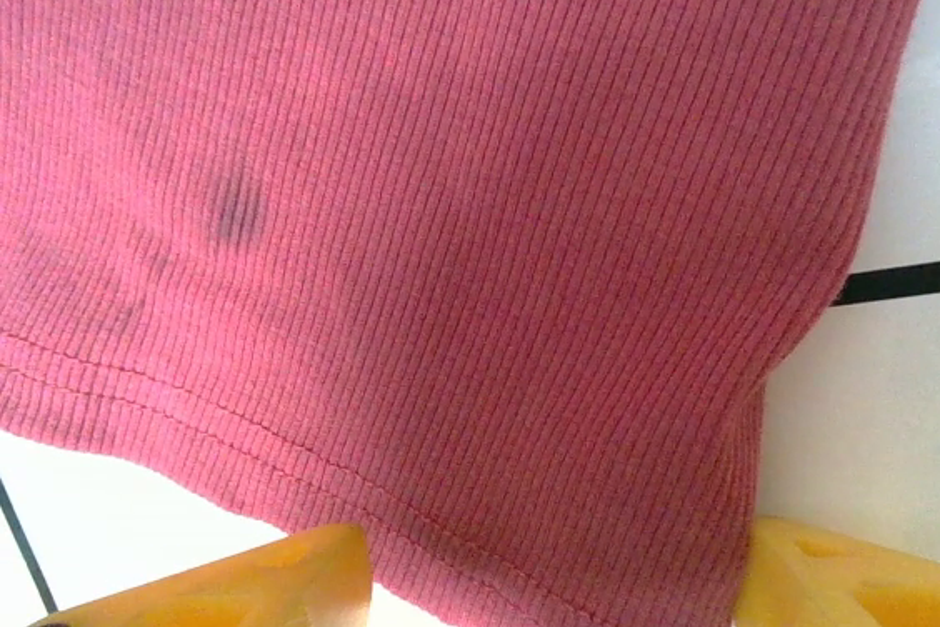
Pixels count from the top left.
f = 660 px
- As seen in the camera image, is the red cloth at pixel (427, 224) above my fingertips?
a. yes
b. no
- a. yes
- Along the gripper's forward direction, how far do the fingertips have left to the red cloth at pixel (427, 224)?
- 0.019 meters
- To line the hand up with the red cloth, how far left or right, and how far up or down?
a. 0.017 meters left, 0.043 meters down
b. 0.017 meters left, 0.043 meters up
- b. 0.017 meters left, 0.043 meters up
